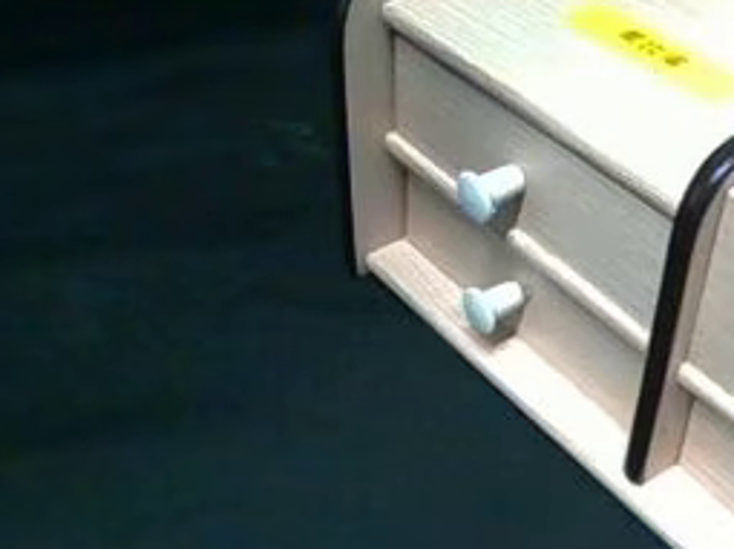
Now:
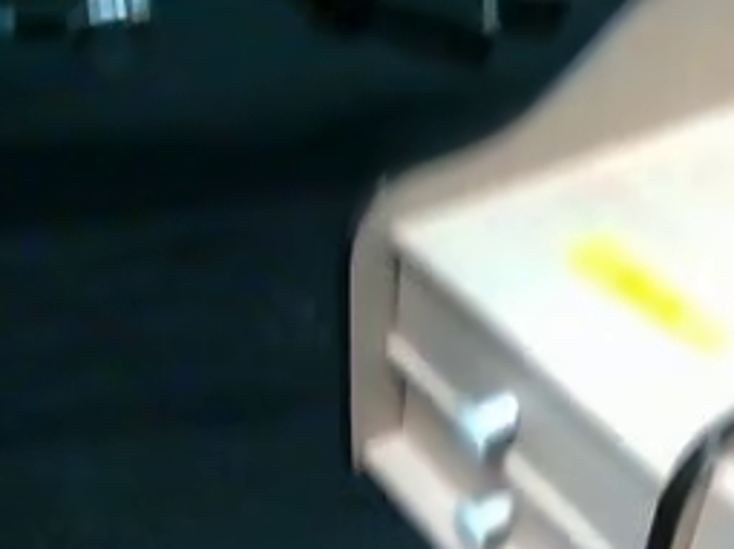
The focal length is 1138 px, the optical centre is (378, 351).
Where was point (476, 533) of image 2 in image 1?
[485, 318]
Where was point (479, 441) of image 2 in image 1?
[485, 204]
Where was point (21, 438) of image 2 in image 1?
[16, 262]
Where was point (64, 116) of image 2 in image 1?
out of view
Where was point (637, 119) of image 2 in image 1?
out of view
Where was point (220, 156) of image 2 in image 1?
out of view
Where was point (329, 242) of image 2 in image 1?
[322, 71]
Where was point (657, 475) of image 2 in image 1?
[669, 206]
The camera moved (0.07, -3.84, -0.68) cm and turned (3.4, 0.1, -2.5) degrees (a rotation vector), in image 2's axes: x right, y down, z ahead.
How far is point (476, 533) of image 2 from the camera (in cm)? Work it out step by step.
Same point in image 1: (485, 318)
Lens distortion: small
Corrected for the turn = (485, 318) rotated by (-3.4, -0.1, 2.5) degrees = (483, 390)
Shift in y = 390 − 533 = -143 px
Pixels from centre = 390 − 351 = 39 px
Depth = (focal length × move down − pixels from centre × move ahead) ÷ shift = (1138 × (-3.84) − 39 × (-0.68)) ÷ (-143) = (-4369.92 − (-26.52)) ÷ (-143) = -4343.4 ÷ (-143) = 30.4 cm
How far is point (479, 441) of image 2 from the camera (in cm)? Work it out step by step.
Same point in image 1: (485, 204)
Lens distortion: small
Corrected for the turn = (485, 204) rotated by (-3.4, -0.1, 2.5) degrees = (487, 277)
Shift in y = 277 − 441 = -164 px
Pixels from centre = 277 − 351 = -74 px
Depth = (focal length × move down − pixels from centre × move ahead) ÷ shift = (1138 × (-3.84) − (-74) × (-0.68)) ÷ (-164) = (-4369.92 − 50.32) ÷ (-164) = -4420.24 ÷ (-164) = 27.0 cm
